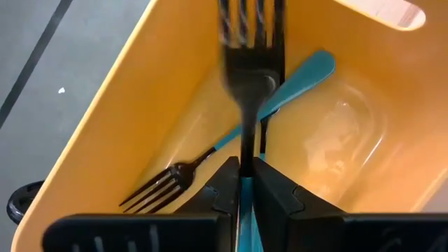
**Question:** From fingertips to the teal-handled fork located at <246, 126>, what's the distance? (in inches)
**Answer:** 1.1 inches.

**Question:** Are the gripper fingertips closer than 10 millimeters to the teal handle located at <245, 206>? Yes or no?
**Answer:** No.

